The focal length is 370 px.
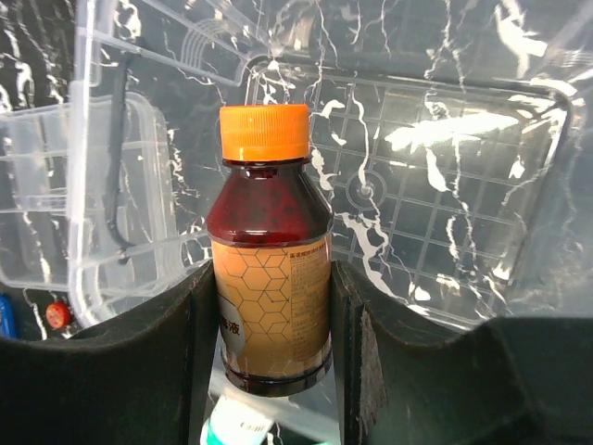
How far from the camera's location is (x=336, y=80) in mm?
231

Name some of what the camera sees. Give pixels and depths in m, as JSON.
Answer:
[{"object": "dark brown bottle", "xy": [270, 241], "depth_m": 0.111}]

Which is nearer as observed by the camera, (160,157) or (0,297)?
(160,157)

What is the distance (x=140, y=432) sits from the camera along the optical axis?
6.8 centimetres

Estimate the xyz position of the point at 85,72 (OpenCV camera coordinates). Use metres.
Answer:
(-0.089, -0.065, 0.152)

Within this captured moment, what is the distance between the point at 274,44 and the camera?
0.795 ft

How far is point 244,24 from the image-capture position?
9.71 inches

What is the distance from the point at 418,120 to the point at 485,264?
96 millimetres

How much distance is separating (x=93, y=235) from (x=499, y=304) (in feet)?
0.752

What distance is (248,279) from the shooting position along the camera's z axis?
11.7 centimetres

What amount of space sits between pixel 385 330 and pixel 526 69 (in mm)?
194

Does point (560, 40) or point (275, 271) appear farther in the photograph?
point (560, 40)

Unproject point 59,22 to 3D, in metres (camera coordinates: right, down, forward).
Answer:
(-0.201, -0.171, 0.305)

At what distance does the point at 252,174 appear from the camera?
0.373 ft

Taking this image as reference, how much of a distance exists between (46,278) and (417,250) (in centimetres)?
35.3

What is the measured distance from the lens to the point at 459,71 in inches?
8.14

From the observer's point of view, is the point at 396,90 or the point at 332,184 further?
the point at 332,184

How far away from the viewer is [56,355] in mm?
42
